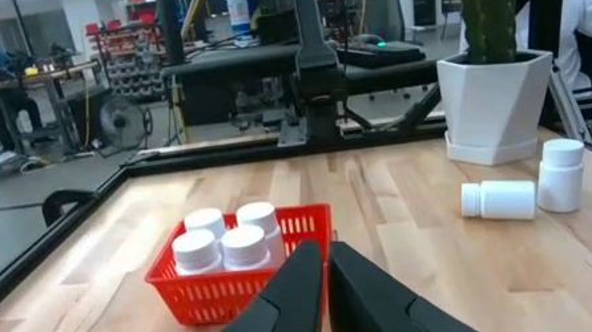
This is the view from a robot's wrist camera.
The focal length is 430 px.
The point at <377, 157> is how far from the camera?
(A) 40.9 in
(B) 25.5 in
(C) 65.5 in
B
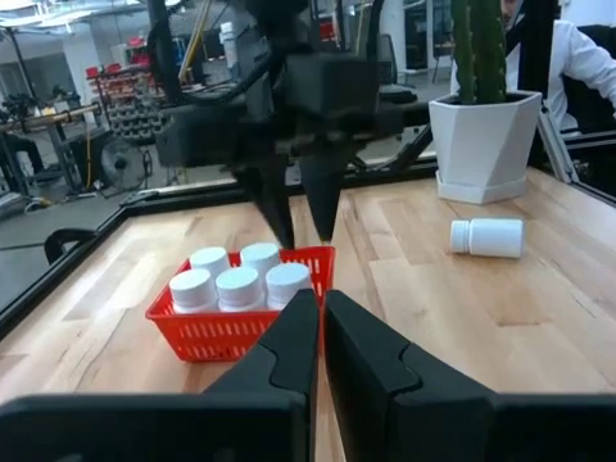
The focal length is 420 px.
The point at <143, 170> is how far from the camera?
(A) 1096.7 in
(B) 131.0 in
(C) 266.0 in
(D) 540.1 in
B
